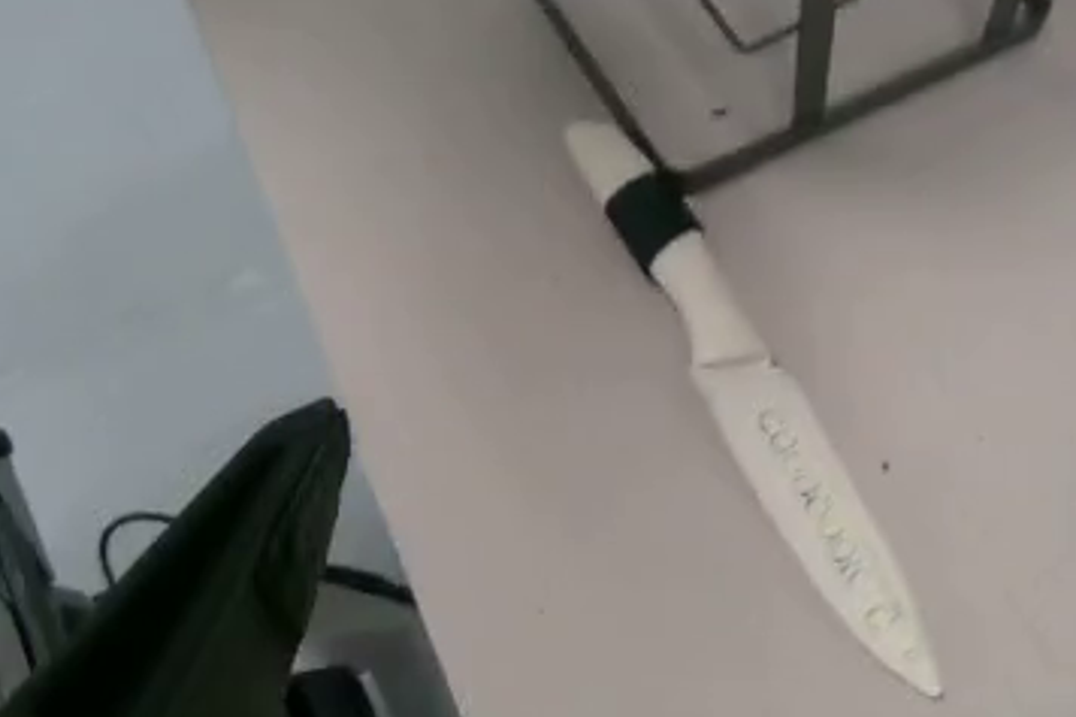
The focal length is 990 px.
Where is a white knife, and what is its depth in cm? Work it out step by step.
Location: (781, 452)
Edges: (599, 124), (915, 689)
Apparent span = √((915 - 599)² + (689 - 124)²) = 647 px
Actual span ≈ 19.0 cm
Distance = focal length × actual span / apparent span = 990 × 19.0 / 647 = 29.1 cm
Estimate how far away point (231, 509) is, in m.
0.094
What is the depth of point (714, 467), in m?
0.276
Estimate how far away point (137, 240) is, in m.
1.208
